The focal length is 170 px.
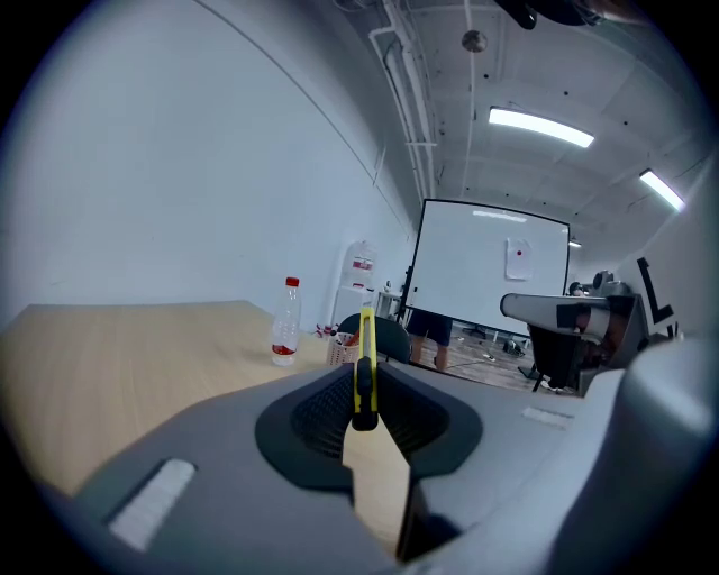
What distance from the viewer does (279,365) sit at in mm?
378

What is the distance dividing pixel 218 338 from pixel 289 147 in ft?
3.36

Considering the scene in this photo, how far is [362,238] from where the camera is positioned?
5.973 ft

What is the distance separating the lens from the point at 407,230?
345.0 centimetres

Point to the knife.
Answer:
(364, 365)

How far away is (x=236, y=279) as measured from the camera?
0.74m

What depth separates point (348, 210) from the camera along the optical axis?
1481 millimetres

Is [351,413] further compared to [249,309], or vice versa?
[249,309]

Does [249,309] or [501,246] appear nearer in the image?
[249,309]

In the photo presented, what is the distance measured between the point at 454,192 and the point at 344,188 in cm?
364.7

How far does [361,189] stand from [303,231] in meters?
0.88

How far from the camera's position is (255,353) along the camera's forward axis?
39.8 cm

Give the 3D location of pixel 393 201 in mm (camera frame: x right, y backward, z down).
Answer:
(505, -2433, -1283)

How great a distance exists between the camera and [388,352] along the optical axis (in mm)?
855

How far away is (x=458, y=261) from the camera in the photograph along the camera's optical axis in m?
1.08

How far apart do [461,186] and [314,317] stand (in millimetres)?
4213

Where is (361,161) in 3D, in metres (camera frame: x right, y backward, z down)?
(0.003, -1.451, -1.217)

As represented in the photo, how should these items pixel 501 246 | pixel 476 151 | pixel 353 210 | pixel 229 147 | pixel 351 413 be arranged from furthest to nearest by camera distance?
1. pixel 476 151
2. pixel 353 210
3. pixel 501 246
4. pixel 229 147
5. pixel 351 413
